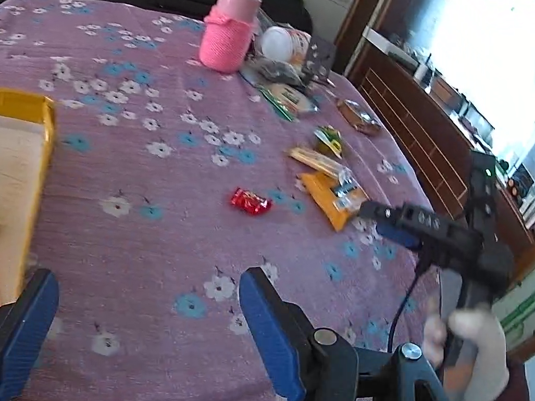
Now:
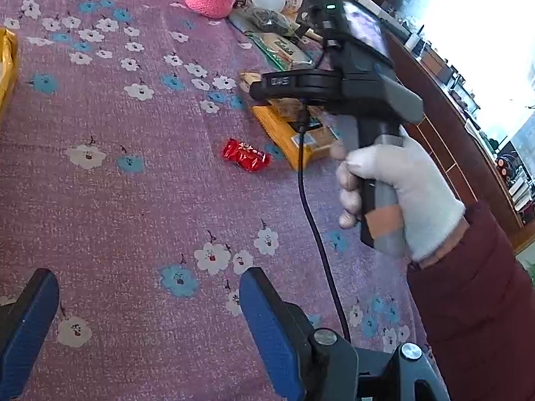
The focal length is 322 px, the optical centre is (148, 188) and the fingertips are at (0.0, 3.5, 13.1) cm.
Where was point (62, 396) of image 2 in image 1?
[94, 392]
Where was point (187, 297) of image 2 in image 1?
[197, 319]
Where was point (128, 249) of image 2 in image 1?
[150, 281]
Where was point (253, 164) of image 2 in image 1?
[256, 209]
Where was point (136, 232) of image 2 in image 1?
[156, 266]
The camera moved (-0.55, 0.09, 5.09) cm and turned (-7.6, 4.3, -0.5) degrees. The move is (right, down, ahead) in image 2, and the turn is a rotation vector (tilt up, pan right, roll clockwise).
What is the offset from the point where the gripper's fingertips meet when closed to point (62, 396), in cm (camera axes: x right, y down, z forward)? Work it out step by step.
Same point in image 1: (94, 392)
Lens distortion: large, but it has little effect on this depth
With the camera's turn undone = (94, 392) rotated by (7.6, -4.3, 0.5) degrees = (72, 338)
Shift in y = 338 − 396 = -58 px
Pixels from centre = 338 − 188 = 150 px
Depth = (focal length × move down − pixels from centre × move ahead) ÷ shift = (322 × 0.09 − 150 × 5.09) ÷ (-58) = (28.98 − 763.5) ÷ (-58) = -734.52 ÷ (-58) = 12.7 cm
Right of the camera ≈ -4.1 cm
Down from the camera ≈ 9.9 cm
Offset = (right, down, depth) − fingertips = (-4.1, 9.9, 12.7) − (0.0, 3.5, 13.1) = (-4.1, 6.4, -0.4) cm
Between the fingers? no
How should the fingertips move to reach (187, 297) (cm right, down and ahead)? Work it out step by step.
Same point in image 1: (197, 319)
Lens distortion: too large to triangulate
Depth ≈ 18.6 cm
Right of the camera ≈ 2.4 cm
Down from the camera ≈ 6.6 cm
Offset = (right, down, depth) − fingertips = (2.4, 6.6, 18.6) − (0.0, 3.5, 13.1) = (2.4, 3.1, 5.5) cm
Between the fingers? no
